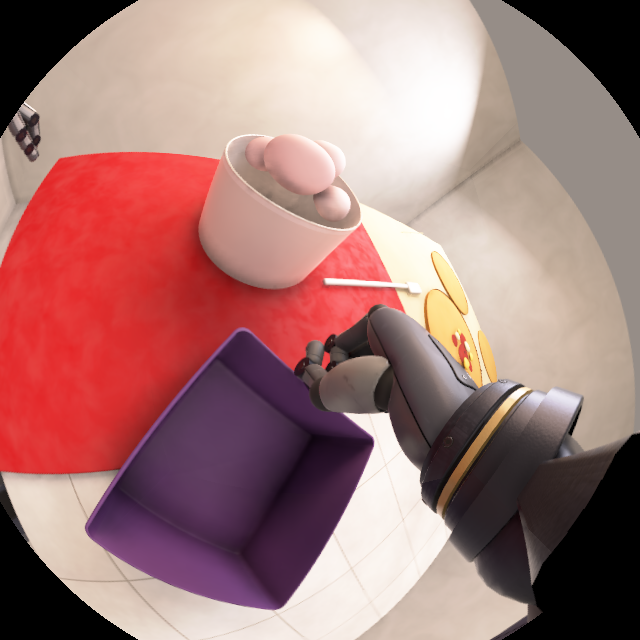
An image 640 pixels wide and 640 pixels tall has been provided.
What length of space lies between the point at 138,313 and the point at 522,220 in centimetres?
277.7

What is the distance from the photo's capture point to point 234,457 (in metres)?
0.218

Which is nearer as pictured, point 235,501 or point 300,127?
point 235,501

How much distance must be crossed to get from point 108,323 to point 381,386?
0.996 feet

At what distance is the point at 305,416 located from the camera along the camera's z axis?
243mm

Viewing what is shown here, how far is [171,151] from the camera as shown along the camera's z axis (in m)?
0.832

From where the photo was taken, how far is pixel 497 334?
180.7 cm

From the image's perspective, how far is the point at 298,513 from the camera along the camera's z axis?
0.180 meters

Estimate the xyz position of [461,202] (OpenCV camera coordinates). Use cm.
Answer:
(160.8, -133.5, 191.2)

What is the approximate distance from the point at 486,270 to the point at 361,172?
5.276 feet

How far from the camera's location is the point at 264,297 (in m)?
0.342

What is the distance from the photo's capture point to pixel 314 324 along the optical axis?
380mm

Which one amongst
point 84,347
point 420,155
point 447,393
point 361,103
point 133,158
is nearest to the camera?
point 447,393

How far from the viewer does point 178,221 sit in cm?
29.5

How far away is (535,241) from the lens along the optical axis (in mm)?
1355

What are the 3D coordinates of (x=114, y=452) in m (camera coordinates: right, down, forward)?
(-0.226, 0.146, 0.136)

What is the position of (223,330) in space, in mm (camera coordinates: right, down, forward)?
(-131, 14, 281)

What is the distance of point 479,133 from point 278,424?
2568 mm

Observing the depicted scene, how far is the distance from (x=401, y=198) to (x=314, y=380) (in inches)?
96.02

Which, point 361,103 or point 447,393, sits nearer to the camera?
point 447,393

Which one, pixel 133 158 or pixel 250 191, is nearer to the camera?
pixel 250 191

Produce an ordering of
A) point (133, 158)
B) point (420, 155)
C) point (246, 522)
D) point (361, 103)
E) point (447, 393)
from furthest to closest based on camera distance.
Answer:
point (420, 155)
point (361, 103)
point (133, 158)
point (246, 522)
point (447, 393)

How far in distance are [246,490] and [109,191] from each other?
1.735 ft
